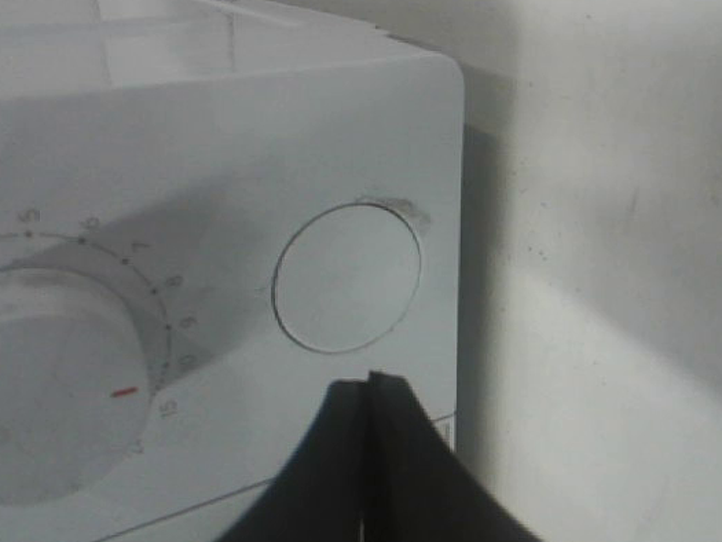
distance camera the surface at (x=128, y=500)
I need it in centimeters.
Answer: around 15 centimeters
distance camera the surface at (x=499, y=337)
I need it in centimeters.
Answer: around 18 centimeters
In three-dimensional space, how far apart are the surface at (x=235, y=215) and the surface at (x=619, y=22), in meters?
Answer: around 0.08 meters
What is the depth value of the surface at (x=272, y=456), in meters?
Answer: around 0.16 meters
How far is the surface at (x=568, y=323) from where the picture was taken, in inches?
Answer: around 6 inches
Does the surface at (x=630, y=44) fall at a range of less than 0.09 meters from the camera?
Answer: no
